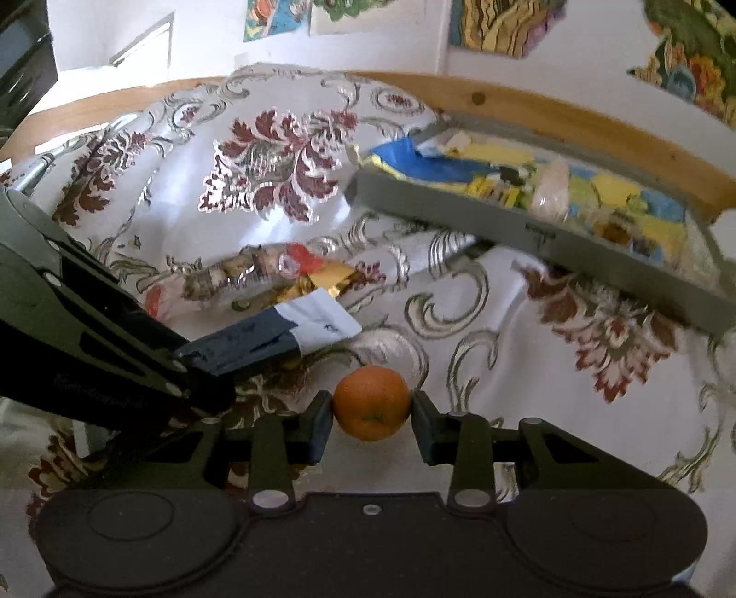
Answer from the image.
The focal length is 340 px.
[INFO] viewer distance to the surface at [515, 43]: 38.2 cm
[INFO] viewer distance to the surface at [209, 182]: 30.3 cm
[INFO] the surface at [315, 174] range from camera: 32.6 cm
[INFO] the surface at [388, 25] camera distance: 47.2 cm
